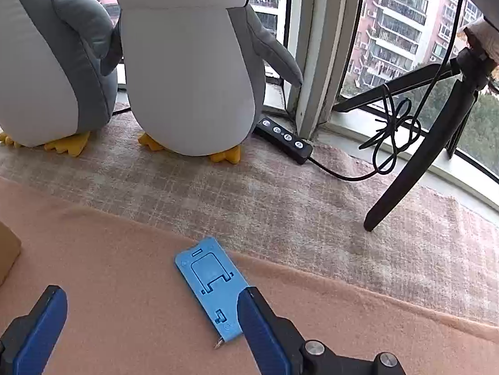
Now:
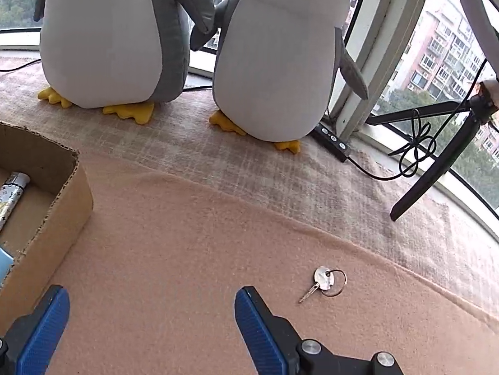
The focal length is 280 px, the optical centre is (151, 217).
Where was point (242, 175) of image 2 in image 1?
[163, 198]
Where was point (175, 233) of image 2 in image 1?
[84, 266]
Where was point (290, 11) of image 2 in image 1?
[165, 10]
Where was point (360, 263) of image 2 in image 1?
[305, 293]
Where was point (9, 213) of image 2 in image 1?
out of view
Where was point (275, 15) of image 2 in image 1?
[153, 20]
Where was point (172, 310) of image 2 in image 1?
[73, 339]
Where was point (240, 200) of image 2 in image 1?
[153, 228]
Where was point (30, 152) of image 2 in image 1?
out of view
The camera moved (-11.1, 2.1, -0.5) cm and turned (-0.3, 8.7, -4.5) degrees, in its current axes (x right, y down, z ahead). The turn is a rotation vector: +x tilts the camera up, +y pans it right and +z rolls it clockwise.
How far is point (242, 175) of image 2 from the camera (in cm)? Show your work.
Match in image 1: (163, 198)
Lens distortion: small
Corrected for the turn = (163, 198) rotated by (0.3, -8.7, 4.5) degrees = (122, 196)
Shift in x = 122 - 242 = -120 px
Pixels from centre = 122 - 151 = -29 px
Depth = (focal length * move right - pixels from centre * move ahead) / shift = (280 * (-11.1) - (-29) * (-0.5)) / (-120) = (-3108 - 14.5) / (-120) = -3122.5 / (-120) = 26.0 cm
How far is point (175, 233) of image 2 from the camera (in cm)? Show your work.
Match in image 1: (84, 266)
Lens distortion: small
Corrected for the turn = (84, 266) rotated by (0.3, -8.7, 4.5) degrees = (33, 260)
Shift in x = 33 - 175 = -142 px
Pixels from centre = 33 - 151 = -118 px
Depth = (focal length * move right - pixels from centre * move ahead) / shift = (280 * (-11.1) - (-118) * (-0.5)) / (-142) = (-3108 - 59) / (-142) = -3167 / (-142) = 22.3 cm
